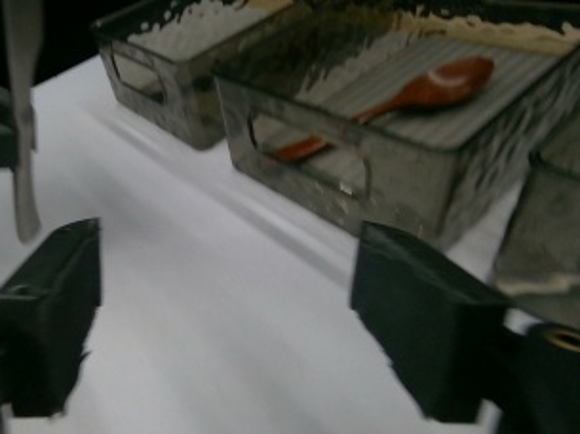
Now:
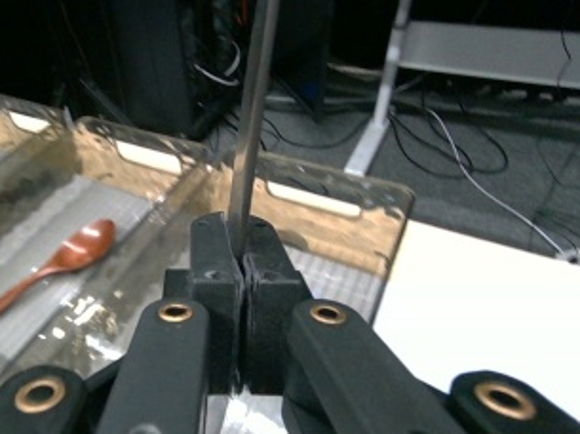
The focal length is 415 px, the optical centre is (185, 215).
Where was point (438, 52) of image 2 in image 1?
out of view
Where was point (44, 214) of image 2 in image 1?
[364, 61]
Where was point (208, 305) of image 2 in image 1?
on the gripper
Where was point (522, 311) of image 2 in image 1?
out of view
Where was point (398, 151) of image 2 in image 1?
out of view
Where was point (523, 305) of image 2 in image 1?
out of view
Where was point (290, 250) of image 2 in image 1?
out of view
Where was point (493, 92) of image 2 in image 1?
out of view
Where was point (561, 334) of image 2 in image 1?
out of view
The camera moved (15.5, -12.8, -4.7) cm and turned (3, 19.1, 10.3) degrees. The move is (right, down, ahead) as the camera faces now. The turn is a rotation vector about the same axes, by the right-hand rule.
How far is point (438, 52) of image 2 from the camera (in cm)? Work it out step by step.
Same point in image 1: out of view, so can't triangulate
Depth ~ 134.2 cm
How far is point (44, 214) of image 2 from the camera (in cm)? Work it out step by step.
Same point in image 1: (364, 61)
Lens distortion: small
Without the rotation = (364, 61) rotated by (-3, -19.1, -10.3) degrees = (189, 80)
Parallax in x = 189 - 44 = 145 px
Pixels from centre = 189 - 185 = 4 px
Depth = (focal length * move right - pixels from centre * move ahead) / parallax = (415 * 15.5 - 4 * (-4.7)) / 145 = (6432.5 - (-18.8)) / 145 = 6451.3 / 145 = 44.5 cm
